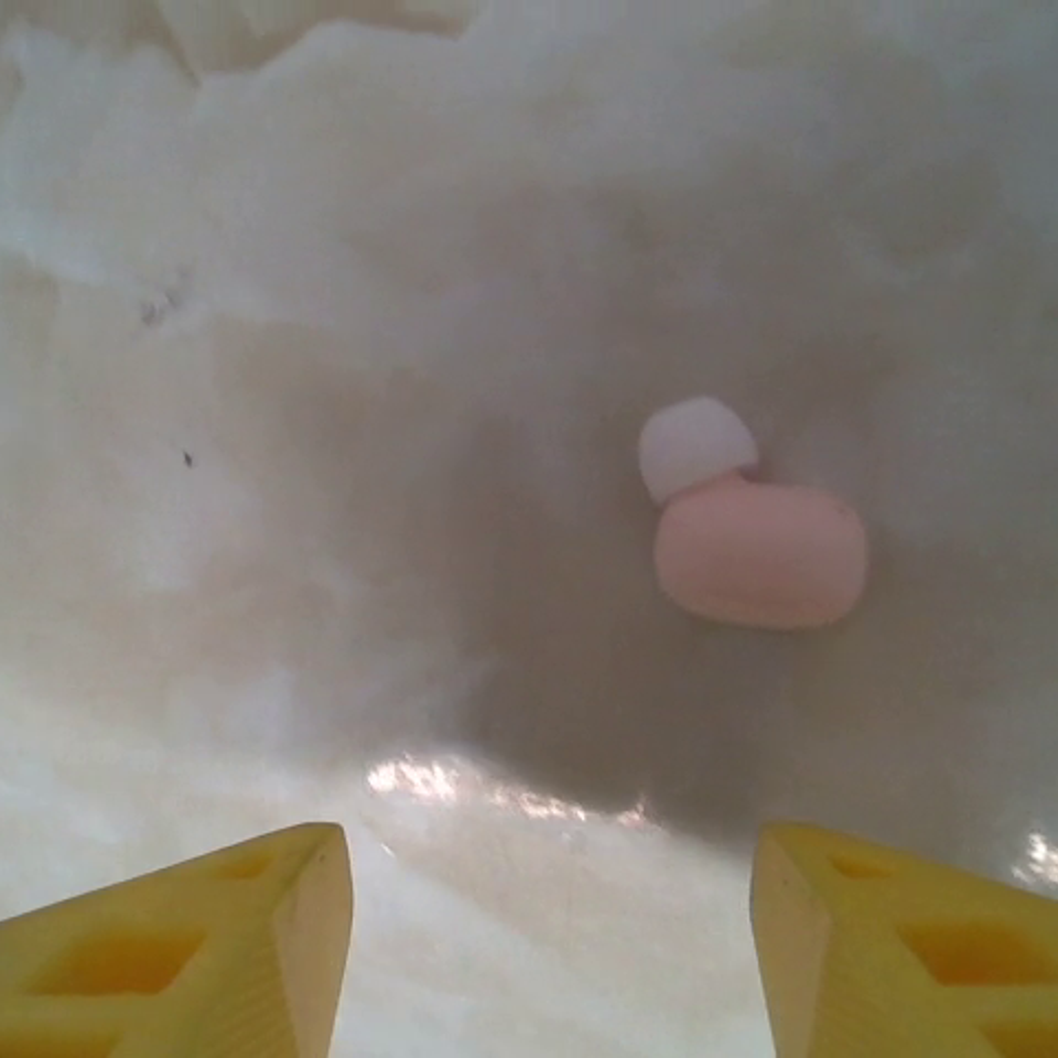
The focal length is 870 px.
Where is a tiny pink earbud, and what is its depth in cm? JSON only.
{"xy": [750, 552], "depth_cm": 9.6}
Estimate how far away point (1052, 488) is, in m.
0.088
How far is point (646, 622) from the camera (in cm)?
10.3
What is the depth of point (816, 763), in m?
0.100
